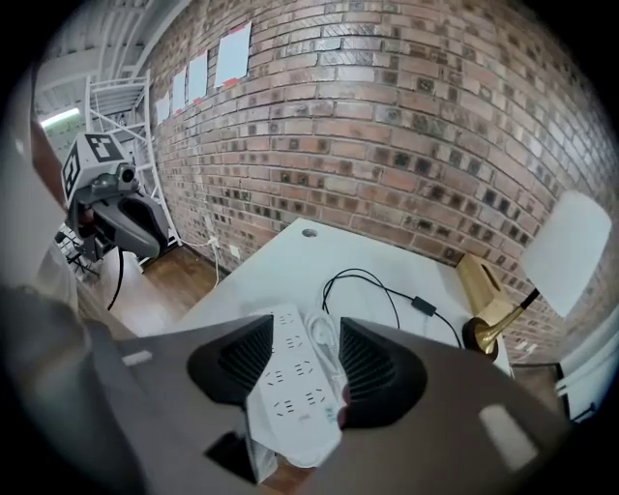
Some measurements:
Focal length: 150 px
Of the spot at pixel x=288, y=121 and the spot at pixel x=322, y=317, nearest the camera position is the spot at pixel x=322, y=317.
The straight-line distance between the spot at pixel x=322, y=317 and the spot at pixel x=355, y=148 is 47.3 centimeters.
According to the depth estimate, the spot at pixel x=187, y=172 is 79.0 centimeters from the camera.
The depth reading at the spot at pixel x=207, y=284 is 113.5 centimeters.
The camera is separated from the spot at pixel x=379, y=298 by 31.8 centimeters.
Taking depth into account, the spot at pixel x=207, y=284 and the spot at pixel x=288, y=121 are 135.3 centimeters apart.
